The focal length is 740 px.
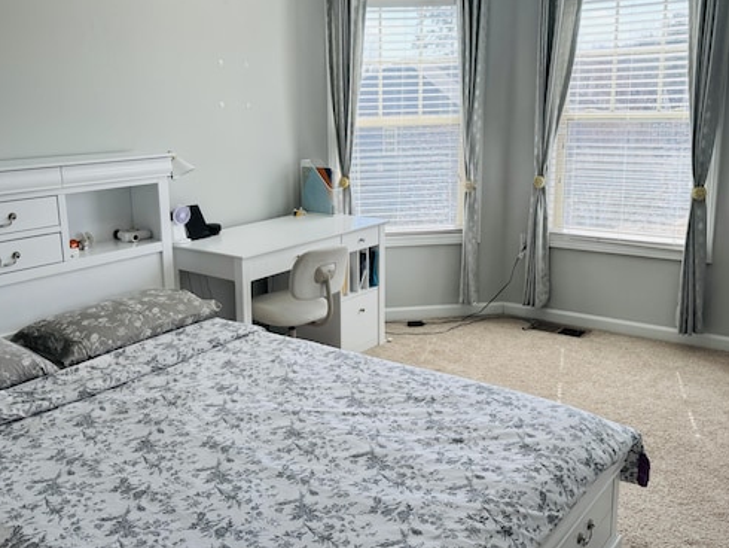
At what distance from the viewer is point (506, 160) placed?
4946mm

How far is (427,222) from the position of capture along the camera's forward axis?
4.94 meters

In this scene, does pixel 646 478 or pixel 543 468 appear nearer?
pixel 543 468

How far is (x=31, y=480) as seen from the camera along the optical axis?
1.90 meters

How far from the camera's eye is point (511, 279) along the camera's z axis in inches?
200

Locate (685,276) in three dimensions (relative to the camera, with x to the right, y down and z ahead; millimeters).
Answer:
(1806, 10, 4325)

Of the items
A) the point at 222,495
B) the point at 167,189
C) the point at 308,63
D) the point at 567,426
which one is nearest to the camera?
the point at 222,495

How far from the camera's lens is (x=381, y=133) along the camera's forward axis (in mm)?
4751

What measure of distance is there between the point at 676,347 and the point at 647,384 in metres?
0.69

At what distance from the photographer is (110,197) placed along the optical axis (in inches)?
138

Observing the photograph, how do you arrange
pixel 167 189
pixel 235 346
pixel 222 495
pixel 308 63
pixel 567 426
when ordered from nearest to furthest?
1. pixel 222 495
2. pixel 567 426
3. pixel 235 346
4. pixel 167 189
5. pixel 308 63

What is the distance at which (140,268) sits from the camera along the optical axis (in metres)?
3.48

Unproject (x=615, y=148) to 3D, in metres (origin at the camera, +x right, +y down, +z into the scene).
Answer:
(1.51, -0.76, 4.58)

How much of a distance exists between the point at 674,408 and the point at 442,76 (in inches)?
94.1

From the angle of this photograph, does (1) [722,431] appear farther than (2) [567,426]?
Yes

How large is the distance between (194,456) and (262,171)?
2597 millimetres

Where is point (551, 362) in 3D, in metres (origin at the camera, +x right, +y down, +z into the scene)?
(1.02, 0.49, 4.18)

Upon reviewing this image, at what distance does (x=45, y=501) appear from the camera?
70.9 inches

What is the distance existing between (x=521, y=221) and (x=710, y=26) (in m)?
1.56

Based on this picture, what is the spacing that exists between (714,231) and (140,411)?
339 centimetres

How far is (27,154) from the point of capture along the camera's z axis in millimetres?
3132

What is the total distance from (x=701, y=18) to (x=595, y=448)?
9.49 feet
